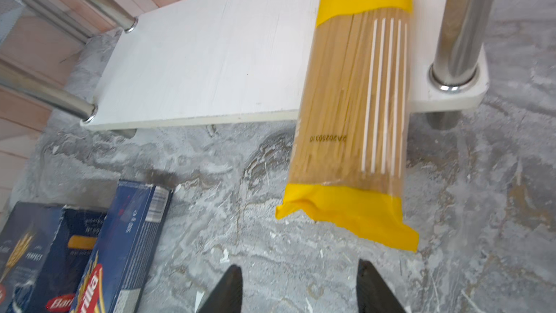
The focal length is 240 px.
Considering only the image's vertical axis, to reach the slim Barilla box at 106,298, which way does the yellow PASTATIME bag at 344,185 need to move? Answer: Down
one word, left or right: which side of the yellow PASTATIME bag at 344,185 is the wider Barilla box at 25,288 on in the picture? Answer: Left
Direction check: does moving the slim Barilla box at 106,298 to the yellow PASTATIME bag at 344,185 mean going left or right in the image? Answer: Right
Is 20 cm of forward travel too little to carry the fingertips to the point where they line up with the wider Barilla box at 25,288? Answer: No
